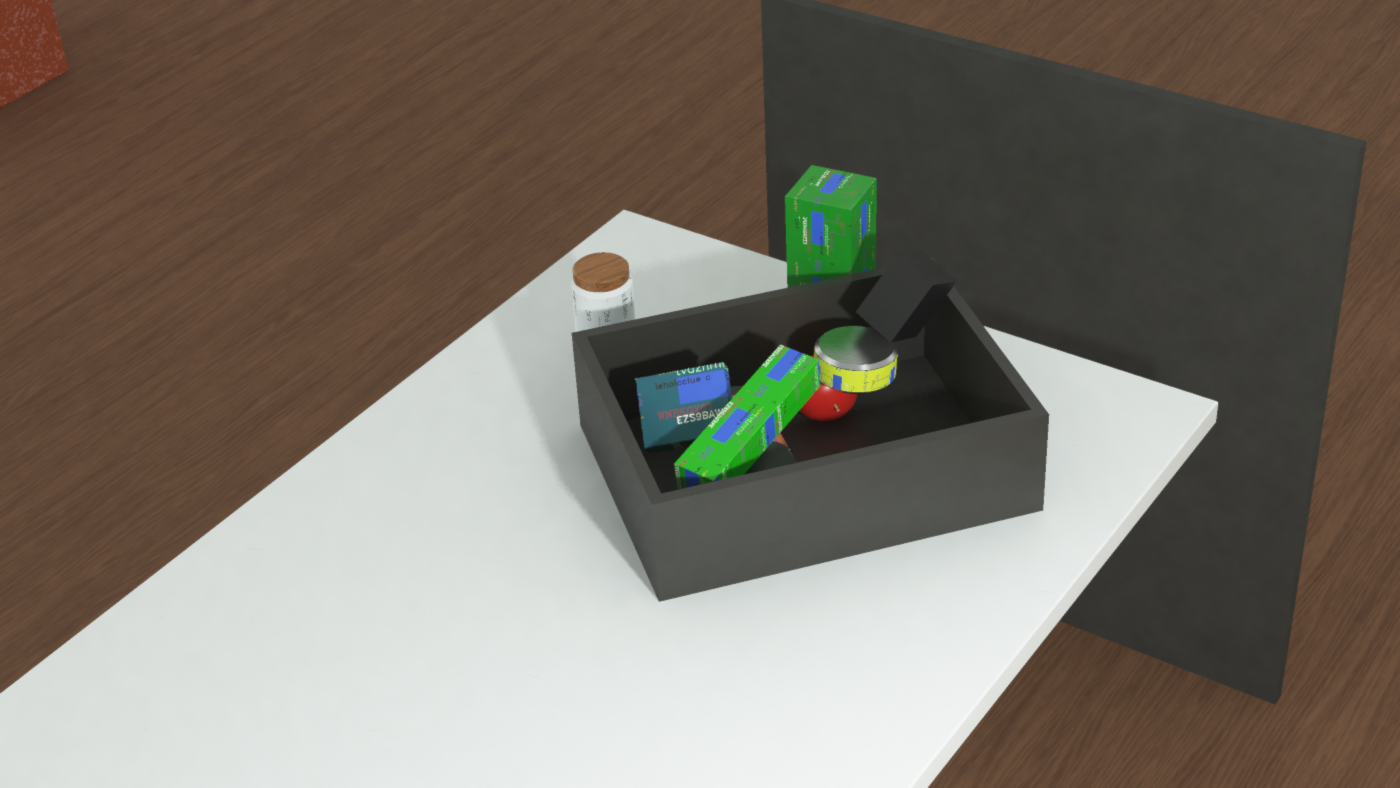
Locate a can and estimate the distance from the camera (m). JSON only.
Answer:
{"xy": [855, 360], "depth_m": 2.216}

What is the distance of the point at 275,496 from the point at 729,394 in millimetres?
483

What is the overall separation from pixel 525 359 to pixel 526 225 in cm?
162.6

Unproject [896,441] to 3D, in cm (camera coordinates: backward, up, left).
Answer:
(-209.0, -4.5, -18.8)

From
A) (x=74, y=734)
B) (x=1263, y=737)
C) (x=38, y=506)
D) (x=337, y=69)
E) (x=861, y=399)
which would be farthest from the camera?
(x=337, y=69)

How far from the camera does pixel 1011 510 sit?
7.125 ft

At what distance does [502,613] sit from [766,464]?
0.299 meters

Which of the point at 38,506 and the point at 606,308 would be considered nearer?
the point at 606,308

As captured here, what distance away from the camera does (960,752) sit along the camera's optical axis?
2909 mm

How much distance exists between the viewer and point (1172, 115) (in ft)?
8.416

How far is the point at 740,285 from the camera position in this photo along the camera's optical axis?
2.538 metres

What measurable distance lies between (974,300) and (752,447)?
33.08 inches

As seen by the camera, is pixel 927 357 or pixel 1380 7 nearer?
pixel 927 357

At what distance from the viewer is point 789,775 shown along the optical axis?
190.9 cm

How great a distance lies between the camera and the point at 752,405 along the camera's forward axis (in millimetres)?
2147

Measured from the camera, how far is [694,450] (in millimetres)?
2110

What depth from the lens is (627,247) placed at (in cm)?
261.6

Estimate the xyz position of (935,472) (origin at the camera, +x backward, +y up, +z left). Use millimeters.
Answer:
(-2113, -76, -227)
